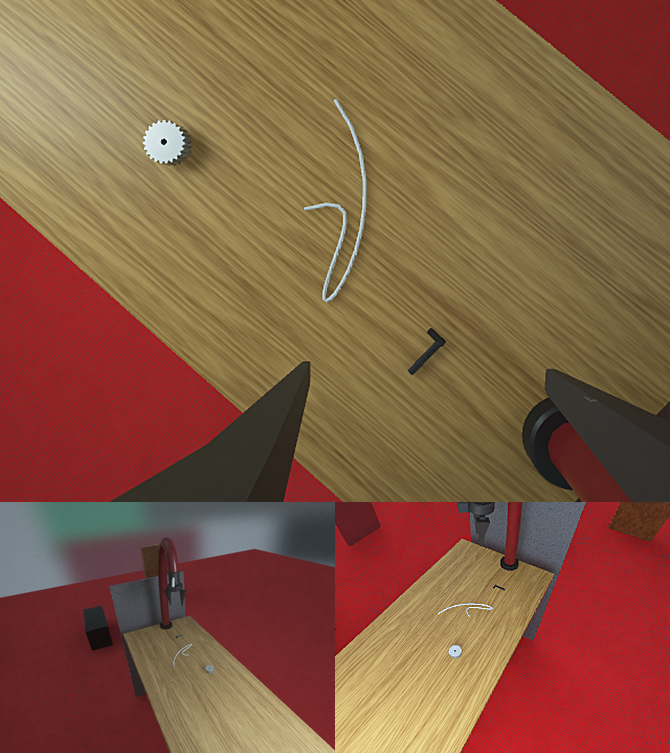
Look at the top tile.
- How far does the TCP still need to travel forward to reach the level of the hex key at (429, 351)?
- The along-axis distance from the fingertips to the hex key at (429, 351) works out to 26.2 cm.
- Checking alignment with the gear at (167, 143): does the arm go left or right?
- For alignment with the gear at (167, 143), the direction of travel is left.
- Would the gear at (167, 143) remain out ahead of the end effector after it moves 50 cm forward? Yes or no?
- No
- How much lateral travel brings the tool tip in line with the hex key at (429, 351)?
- In the left-right direction, the hex key at (429, 351) is displaced from the claw by 5.4 cm right.
